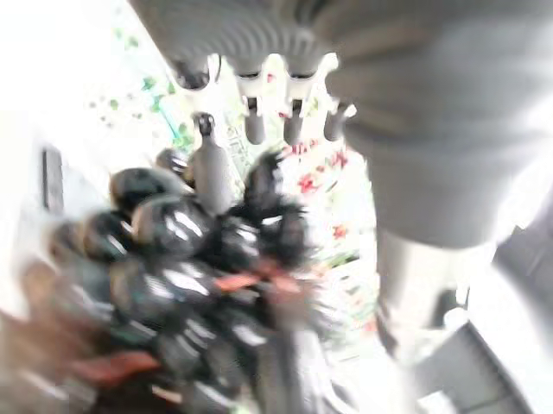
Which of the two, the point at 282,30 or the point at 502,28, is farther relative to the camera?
the point at 282,30

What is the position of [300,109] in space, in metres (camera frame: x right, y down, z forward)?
(0.011, -0.068, 0.162)

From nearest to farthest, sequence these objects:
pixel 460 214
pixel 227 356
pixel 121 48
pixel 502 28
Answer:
pixel 502 28 → pixel 460 214 → pixel 227 356 → pixel 121 48

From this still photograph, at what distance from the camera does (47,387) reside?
0.112 m

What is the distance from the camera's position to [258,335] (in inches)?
3.67

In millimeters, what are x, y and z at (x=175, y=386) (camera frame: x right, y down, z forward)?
(-39, 60, 99)

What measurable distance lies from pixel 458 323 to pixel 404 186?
55 mm

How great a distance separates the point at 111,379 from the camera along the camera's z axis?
108mm

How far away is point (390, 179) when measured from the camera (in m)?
0.067

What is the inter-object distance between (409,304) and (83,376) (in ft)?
0.429

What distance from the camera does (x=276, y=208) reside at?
123 mm

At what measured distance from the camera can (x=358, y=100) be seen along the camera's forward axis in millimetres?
66

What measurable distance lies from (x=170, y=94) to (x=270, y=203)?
0.701 m

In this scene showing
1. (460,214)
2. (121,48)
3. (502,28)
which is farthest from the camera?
(121,48)

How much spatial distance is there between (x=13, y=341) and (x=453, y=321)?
0.594 ft

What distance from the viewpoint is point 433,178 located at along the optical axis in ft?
0.200

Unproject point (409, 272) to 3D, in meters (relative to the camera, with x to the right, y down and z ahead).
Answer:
(0.039, 0.015, 0.082)

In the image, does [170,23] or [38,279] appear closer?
[170,23]

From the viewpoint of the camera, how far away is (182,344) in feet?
0.322

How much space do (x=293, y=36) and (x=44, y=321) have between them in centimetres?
15.3

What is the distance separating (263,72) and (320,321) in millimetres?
126

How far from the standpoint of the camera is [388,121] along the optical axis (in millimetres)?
60

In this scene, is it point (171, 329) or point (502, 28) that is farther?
point (171, 329)
